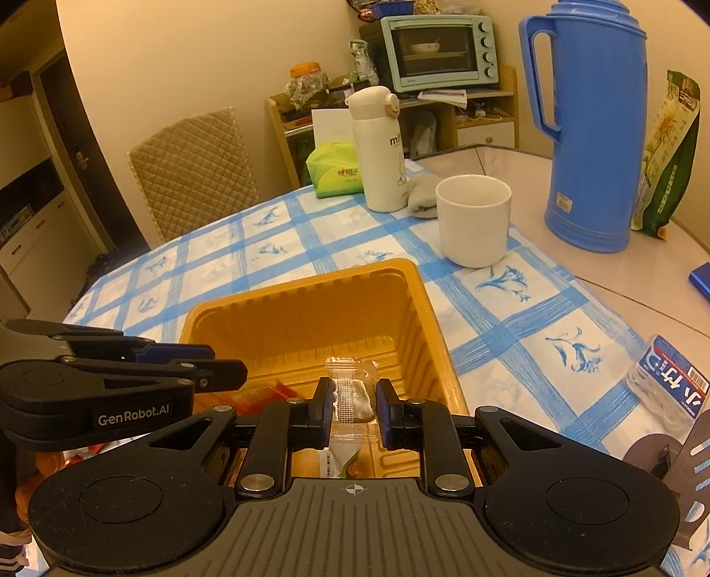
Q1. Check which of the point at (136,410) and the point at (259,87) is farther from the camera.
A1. The point at (259,87)

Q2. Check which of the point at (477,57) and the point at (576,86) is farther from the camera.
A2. The point at (477,57)

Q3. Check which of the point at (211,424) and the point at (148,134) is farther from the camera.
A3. The point at (148,134)

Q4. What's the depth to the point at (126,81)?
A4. 86 centimetres

